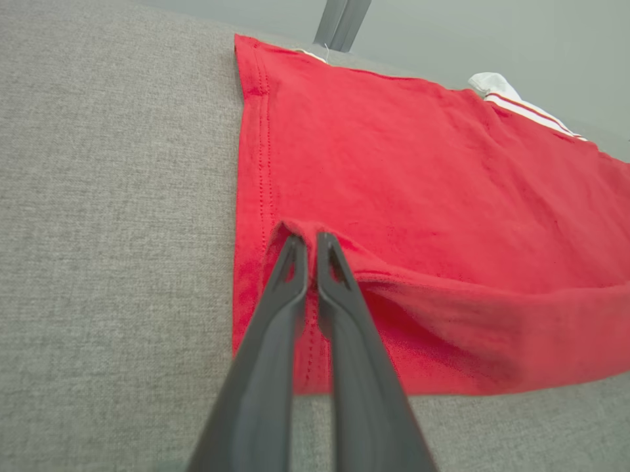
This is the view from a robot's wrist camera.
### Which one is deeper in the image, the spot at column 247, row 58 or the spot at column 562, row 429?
The spot at column 247, row 58.

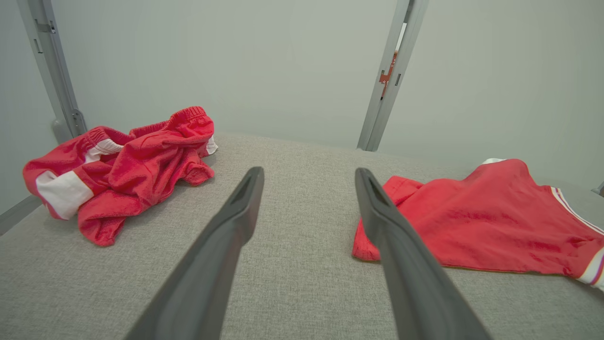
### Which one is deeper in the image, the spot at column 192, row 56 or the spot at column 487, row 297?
The spot at column 192, row 56.

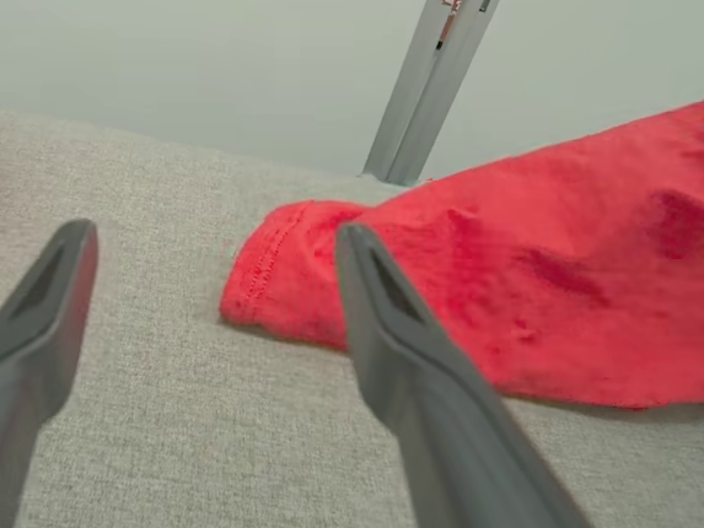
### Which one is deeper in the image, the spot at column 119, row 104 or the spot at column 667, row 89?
The spot at column 667, row 89.

